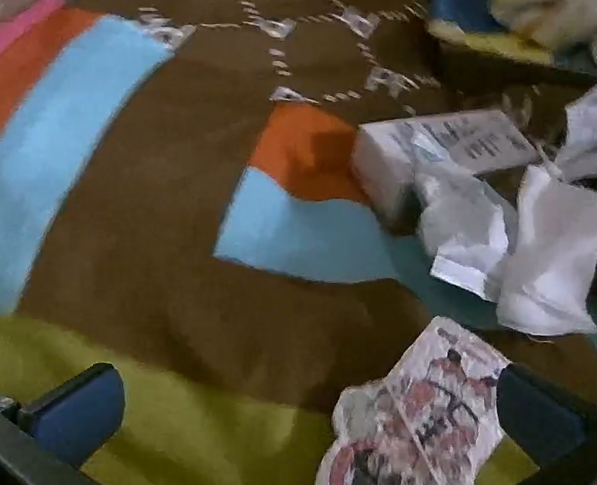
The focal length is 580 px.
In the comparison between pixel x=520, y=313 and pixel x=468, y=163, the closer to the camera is pixel x=520, y=313.
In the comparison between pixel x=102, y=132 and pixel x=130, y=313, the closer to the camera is pixel x=130, y=313.
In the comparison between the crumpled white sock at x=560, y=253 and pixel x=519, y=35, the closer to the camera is the crumpled white sock at x=560, y=253.
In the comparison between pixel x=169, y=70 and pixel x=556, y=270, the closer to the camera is pixel x=556, y=270.
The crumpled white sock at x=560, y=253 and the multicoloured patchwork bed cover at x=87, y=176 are 231 mm apart.
